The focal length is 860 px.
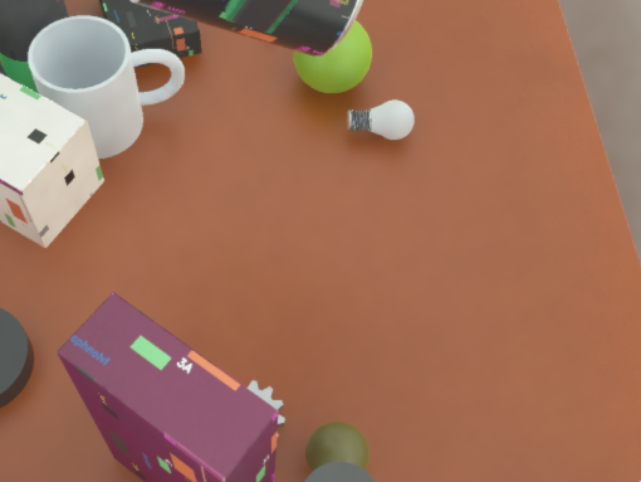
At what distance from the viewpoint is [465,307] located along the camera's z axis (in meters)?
0.61

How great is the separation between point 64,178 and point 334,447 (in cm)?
25.9

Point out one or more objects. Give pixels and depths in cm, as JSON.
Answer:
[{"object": "ball", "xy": [337, 446], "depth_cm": 51.3}, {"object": "box", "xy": [176, 419], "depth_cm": 37.2}, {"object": "bulb", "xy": [383, 120], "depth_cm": 65.5}]

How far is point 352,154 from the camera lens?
2.190 feet

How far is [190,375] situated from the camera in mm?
383

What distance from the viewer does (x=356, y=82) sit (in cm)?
67.2

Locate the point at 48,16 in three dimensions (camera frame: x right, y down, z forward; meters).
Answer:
(-0.197, -0.162, 0.617)

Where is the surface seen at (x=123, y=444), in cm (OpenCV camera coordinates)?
(-10.8, 11.2, 46.9)

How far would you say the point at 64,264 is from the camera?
60.5 cm

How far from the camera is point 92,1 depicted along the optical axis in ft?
2.39

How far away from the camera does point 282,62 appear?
2.325 feet

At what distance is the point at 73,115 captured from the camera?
576mm
